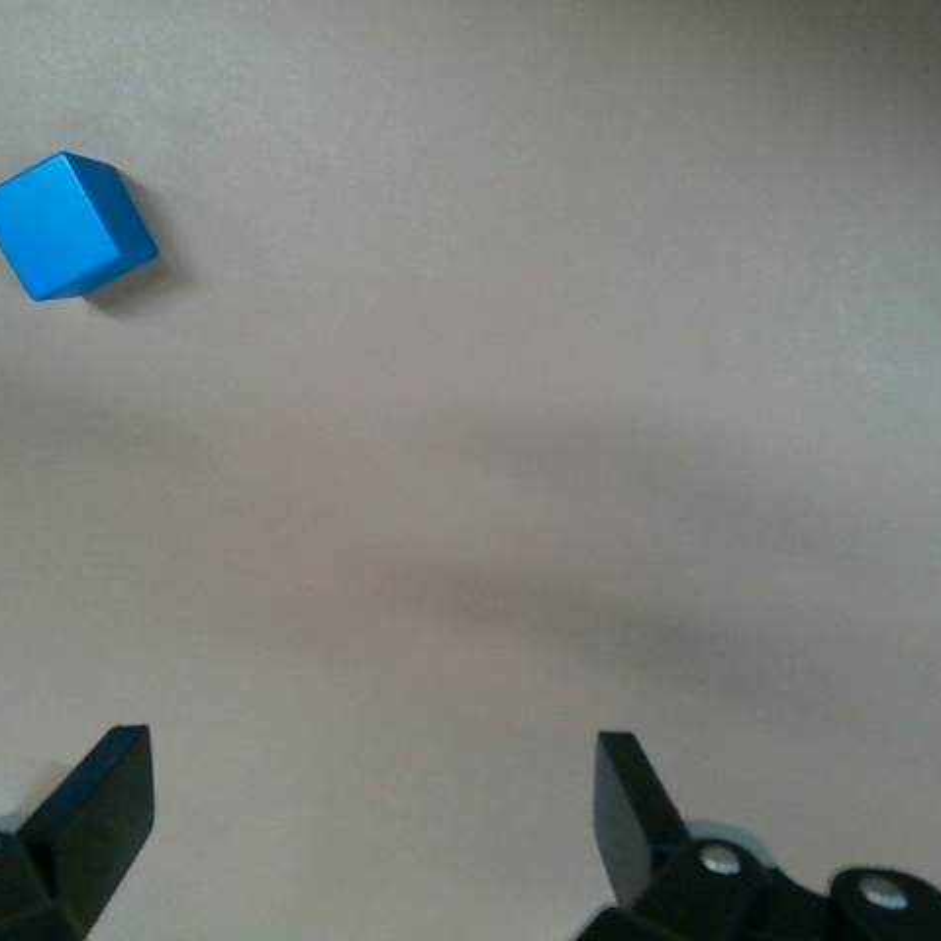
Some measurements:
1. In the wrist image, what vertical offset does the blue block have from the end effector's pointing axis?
15.2 cm up
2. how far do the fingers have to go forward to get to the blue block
19.2 cm
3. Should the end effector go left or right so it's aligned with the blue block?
left
